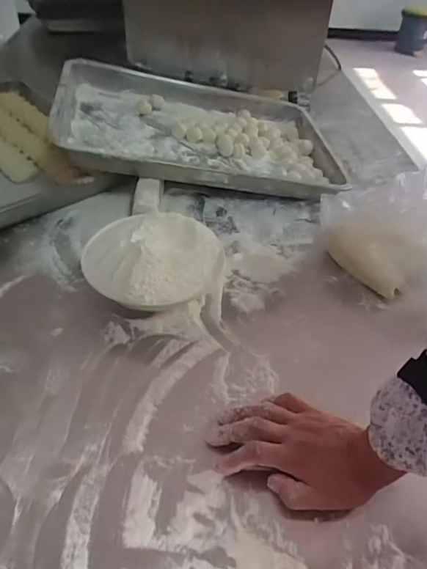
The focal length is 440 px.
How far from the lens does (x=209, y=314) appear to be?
56.6 cm

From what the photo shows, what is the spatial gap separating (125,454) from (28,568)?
4.46 inches

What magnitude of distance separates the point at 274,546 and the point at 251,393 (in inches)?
5.92

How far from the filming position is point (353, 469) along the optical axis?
382 mm

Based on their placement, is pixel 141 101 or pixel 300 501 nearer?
pixel 300 501

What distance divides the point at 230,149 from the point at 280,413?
55.8 cm

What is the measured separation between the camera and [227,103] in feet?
3.19

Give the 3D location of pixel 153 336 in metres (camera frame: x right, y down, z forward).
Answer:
(-0.072, 0.063, 0.531)

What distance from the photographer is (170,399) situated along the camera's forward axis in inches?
18.32

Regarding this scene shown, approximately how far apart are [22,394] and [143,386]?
12.5cm

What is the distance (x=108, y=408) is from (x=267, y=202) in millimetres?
455

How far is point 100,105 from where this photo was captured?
2.787 feet

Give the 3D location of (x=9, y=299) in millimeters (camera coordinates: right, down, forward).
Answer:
(-261, 19, 560)

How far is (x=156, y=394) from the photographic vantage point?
0.47 m

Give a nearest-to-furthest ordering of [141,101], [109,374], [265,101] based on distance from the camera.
1. [109,374]
2. [141,101]
3. [265,101]

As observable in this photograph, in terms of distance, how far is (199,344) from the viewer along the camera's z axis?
521 millimetres

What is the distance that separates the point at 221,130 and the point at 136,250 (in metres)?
0.44

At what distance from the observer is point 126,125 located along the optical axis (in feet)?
2.65

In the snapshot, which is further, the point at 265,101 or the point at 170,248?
the point at 265,101

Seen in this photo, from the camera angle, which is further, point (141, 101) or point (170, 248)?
point (141, 101)

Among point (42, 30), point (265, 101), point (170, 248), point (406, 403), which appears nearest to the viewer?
point (406, 403)

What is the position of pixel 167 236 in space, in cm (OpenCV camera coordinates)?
(-5.9, -6.1, 56.0)

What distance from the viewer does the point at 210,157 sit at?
0.81m
